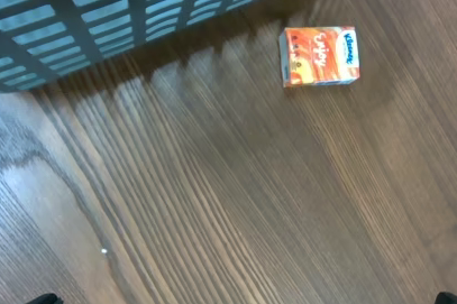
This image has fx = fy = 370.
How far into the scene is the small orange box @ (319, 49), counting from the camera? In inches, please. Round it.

14

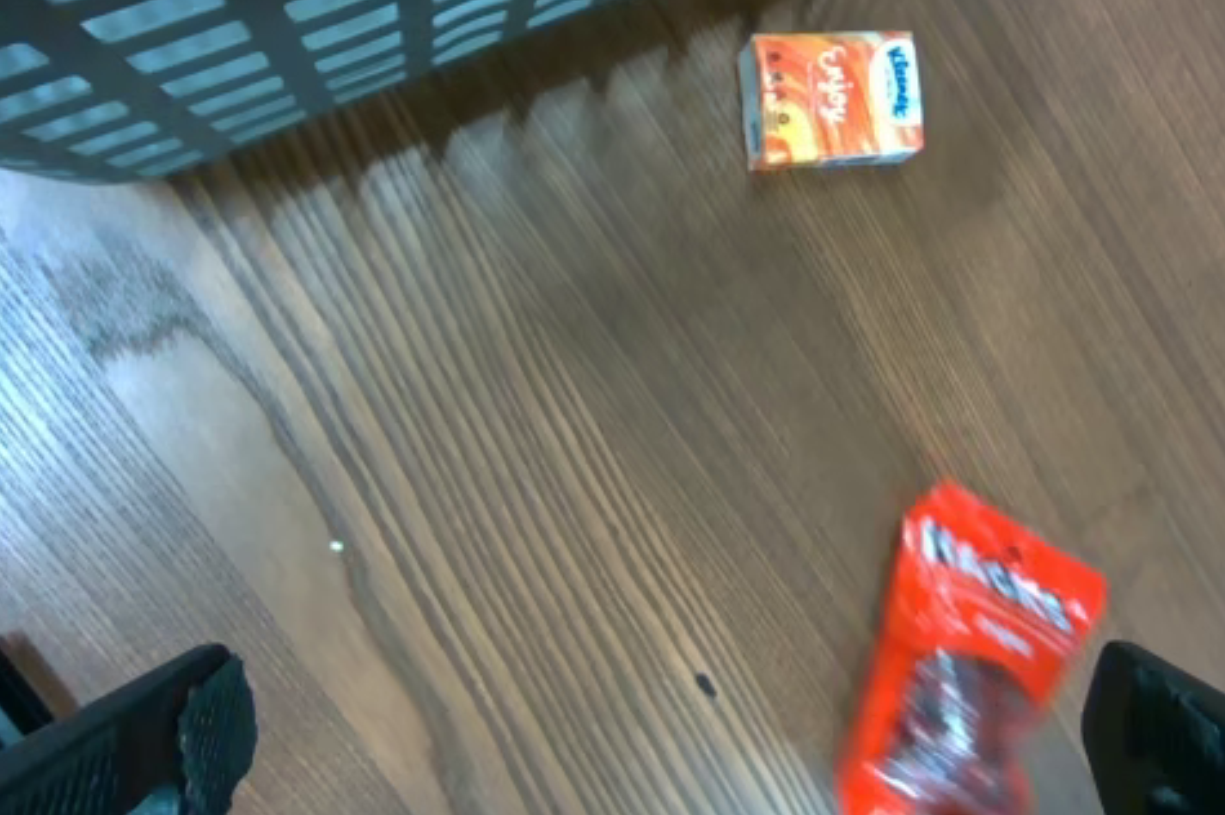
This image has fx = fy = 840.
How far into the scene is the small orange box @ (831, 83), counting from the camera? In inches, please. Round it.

14

